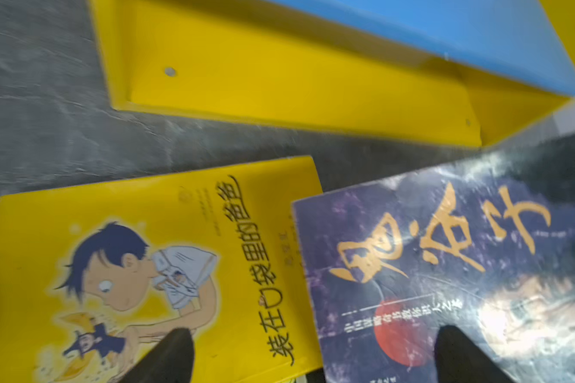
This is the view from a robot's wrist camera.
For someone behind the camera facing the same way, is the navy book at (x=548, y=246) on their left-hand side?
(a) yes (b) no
(b)
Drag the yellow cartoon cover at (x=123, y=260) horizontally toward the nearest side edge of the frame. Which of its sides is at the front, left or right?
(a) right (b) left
(b)
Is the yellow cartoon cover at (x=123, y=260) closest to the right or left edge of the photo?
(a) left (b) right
(a)
